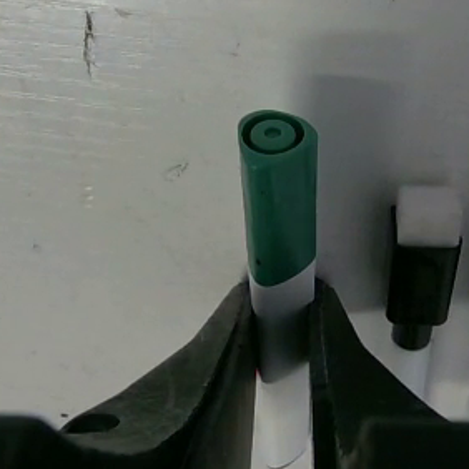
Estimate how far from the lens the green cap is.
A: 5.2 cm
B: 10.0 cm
B
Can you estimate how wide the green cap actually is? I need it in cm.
1.2 cm
